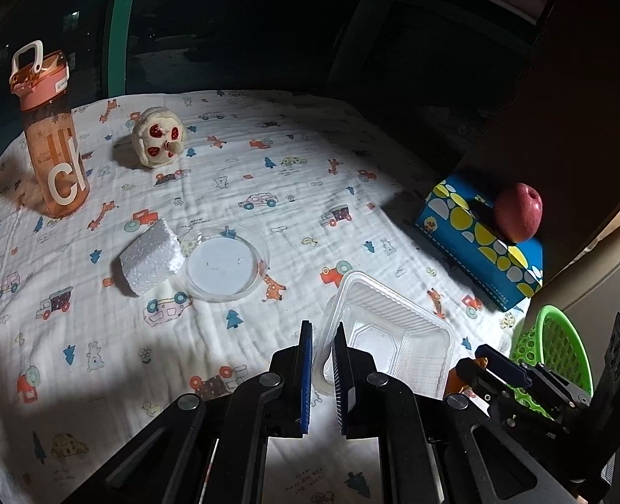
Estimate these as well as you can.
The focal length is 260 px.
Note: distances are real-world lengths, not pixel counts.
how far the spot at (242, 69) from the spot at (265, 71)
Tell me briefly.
About 6.7 cm, straight-line.
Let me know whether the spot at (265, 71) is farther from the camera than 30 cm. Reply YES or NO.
YES
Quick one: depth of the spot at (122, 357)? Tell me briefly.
17.4 cm, roughly.
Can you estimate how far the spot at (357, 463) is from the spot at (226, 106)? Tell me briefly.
That's roughly 63.9 cm.
